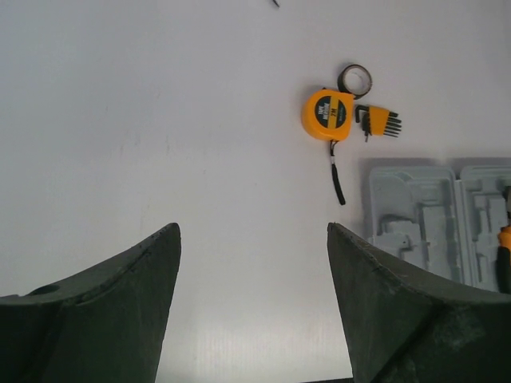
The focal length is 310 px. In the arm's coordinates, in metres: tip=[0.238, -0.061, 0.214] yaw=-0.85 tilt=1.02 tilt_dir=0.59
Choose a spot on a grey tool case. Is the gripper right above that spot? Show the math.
Grey tool case: pixel (437, 221)
Where the gripper would land: (219, 232)
Gap right in the picture ~ 0.270 m
Gap up in the picture ~ 0.009 m
Picture right, in the arm's axes = (cos(yaw), sin(yaw)) = (cos(-0.85), sin(-0.85)) = (0.660, -0.751)
Picture up, in the arm's axes = (-sin(yaw), cos(yaw)) = (0.751, 0.660)
Move = gap right * picture right + gap up * picture up = 0.270 * (0.660, -0.751) + 0.009 * (0.751, 0.660) = (0.185, -0.197) m
Target = tip + move = (0.238, -0.061) + (0.185, -0.197) = (0.423, -0.258) m
Length of the move = sqrt(0.185**2 + (-0.197)**2) = 0.270 m
Lined up (within 0.02 m)? 0.270 >= 0.02, so no
